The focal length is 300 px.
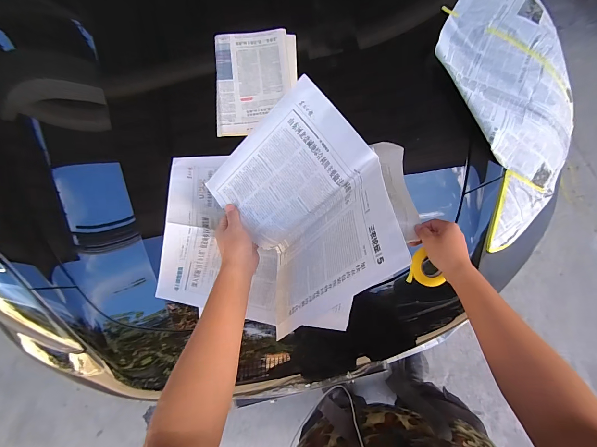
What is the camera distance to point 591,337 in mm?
1185

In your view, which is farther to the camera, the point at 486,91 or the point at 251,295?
the point at 486,91

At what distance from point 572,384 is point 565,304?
123.9 cm

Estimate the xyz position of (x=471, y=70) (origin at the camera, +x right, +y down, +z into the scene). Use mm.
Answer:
(437, -386, 732)

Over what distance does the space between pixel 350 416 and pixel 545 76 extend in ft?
2.890

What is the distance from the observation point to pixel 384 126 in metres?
0.737

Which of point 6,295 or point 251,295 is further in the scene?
point 6,295

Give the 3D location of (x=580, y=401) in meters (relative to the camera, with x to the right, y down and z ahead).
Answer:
(0.316, 0.199, 0.320)

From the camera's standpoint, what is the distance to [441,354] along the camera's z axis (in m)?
1.248

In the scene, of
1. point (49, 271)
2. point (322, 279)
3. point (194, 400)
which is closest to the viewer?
point (194, 400)

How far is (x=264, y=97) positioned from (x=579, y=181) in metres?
1.575

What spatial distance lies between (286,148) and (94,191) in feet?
1.536

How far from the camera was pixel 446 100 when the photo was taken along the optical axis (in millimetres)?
722

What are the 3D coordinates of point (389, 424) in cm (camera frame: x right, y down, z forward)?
(15.2, 33.5, 49.9)

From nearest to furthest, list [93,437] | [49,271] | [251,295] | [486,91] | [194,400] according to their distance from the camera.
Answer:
[194,400] < [251,295] < [486,91] < [49,271] < [93,437]

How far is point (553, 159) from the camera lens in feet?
2.414

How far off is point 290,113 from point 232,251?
254mm

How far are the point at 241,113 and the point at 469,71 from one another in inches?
22.82

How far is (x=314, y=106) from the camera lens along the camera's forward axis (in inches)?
19.92

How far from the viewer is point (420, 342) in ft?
3.070

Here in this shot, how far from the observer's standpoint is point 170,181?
649 mm

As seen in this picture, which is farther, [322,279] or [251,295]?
[251,295]

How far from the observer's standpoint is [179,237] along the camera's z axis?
0.586 metres
